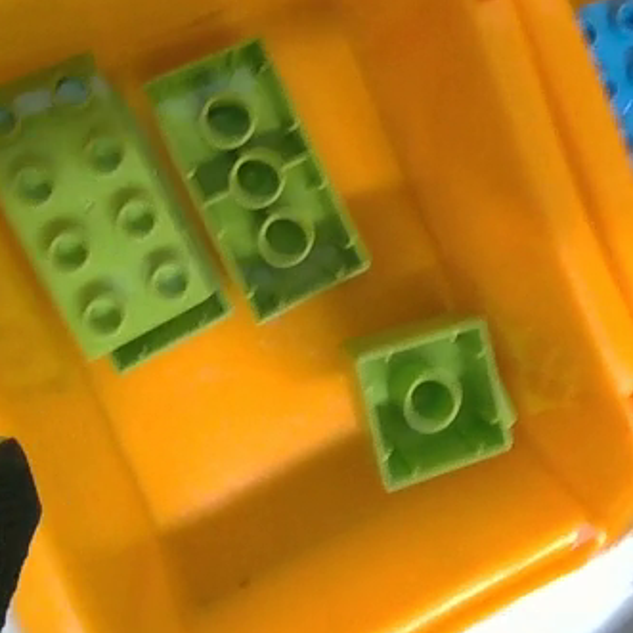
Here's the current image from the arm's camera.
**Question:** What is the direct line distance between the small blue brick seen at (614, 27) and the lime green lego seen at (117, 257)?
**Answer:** roughly 14.5 cm

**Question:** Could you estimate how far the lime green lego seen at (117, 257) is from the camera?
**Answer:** roughly 16.8 cm

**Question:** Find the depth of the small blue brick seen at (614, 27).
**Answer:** roughly 21.1 cm

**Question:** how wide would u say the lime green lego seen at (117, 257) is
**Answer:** roughly 3.2 cm

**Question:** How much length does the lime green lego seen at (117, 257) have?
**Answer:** roughly 6.9 cm

